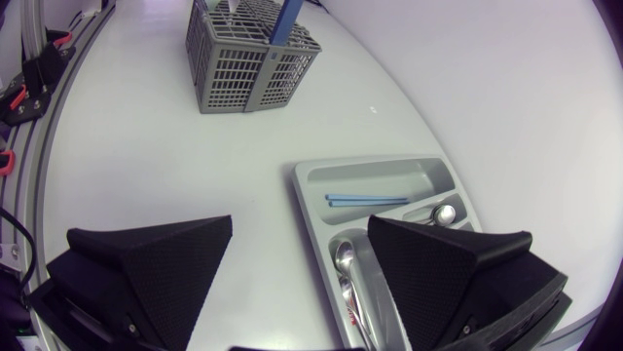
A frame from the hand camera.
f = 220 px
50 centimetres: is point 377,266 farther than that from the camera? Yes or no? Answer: No
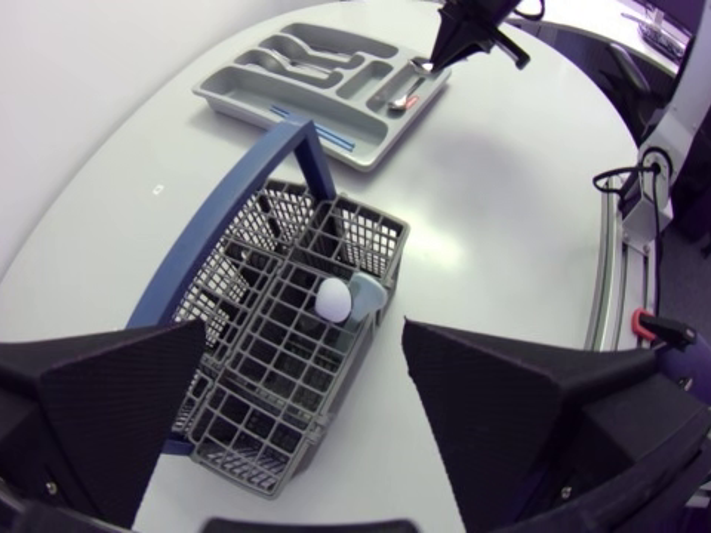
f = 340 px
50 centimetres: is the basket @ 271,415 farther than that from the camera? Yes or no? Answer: No
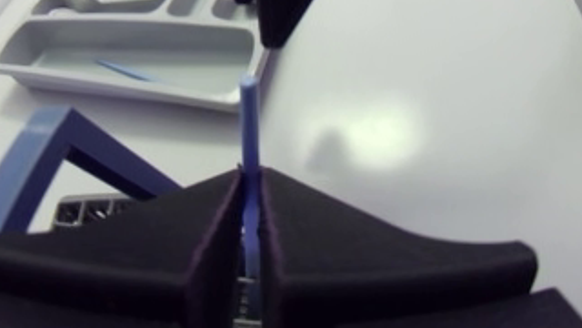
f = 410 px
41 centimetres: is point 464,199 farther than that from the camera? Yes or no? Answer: No
